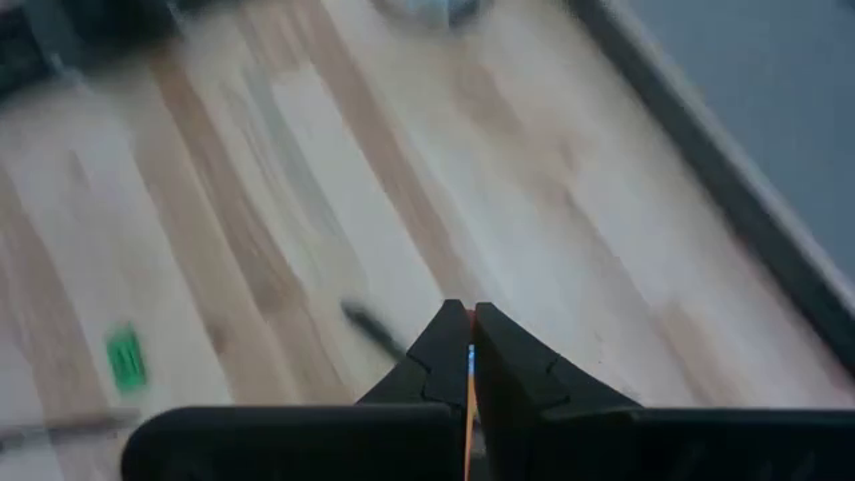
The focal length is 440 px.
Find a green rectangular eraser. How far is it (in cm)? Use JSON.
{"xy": [123, 342], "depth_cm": 33.9}
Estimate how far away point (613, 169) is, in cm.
35.9
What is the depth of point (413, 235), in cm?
35.3
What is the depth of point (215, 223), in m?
0.363
